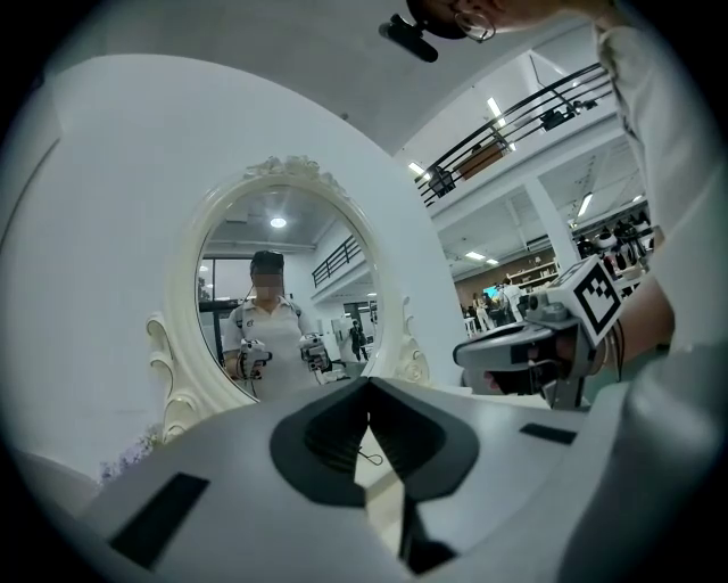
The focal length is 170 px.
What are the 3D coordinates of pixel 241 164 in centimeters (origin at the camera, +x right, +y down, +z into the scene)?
(-30.0, -31.2, 30.8)

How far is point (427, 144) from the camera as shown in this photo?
335.6 centimetres

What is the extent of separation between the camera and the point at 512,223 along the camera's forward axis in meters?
2.685

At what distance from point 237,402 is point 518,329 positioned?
42.7 centimetres

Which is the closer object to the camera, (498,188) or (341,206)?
(341,206)

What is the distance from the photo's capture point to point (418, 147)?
11.455ft

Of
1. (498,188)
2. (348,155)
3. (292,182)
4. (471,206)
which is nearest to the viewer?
(292,182)

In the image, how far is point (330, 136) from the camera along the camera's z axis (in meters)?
0.590

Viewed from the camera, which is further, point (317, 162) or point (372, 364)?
point (317, 162)

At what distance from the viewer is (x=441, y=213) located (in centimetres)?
263.9

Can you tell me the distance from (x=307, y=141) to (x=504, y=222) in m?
3.701

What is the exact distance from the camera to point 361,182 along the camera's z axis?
593mm

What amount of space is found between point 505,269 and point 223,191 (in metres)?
6.225

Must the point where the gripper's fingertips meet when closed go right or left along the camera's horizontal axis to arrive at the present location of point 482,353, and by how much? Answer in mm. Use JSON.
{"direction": "right", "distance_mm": 114}

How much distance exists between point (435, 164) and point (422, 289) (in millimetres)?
3432

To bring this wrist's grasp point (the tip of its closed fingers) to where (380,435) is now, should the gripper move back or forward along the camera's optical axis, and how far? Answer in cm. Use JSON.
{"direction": "back", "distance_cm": 2.0}

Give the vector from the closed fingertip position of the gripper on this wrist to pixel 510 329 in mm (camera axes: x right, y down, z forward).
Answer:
(179, -5, 70)

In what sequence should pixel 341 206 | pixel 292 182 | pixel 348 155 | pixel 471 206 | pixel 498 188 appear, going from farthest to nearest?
pixel 471 206
pixel 498 188
pixel 348 155
pixel 341 206
pixel 292 182

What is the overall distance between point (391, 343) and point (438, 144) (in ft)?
16.667

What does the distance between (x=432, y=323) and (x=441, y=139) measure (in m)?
4.884

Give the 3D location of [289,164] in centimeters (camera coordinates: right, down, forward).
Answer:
(-20.1, -34.2, 37.6)

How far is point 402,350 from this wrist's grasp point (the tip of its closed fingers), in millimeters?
378

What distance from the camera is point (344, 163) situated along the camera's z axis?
571 mm

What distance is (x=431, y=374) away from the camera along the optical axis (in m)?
0.519

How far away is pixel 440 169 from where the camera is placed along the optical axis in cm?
270.4

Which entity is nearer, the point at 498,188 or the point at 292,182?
the point at 292,182

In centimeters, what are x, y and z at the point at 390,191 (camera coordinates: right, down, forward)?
(12.2, -47.1, 73.4)
